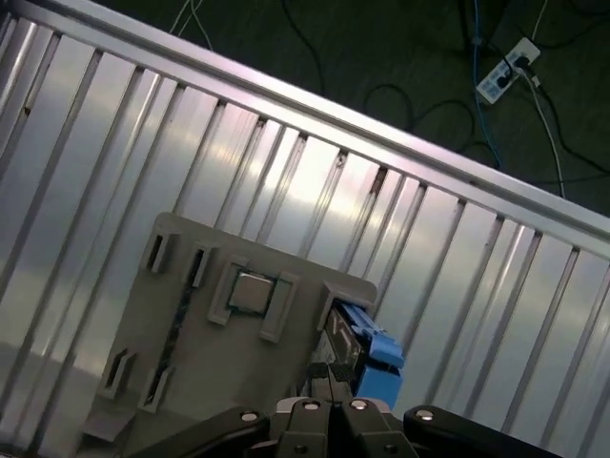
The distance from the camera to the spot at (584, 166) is 48 inches.
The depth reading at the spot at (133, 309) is 13 inches.
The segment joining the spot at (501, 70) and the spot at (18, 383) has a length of 55 inches.
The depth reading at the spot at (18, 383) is 13 inches.
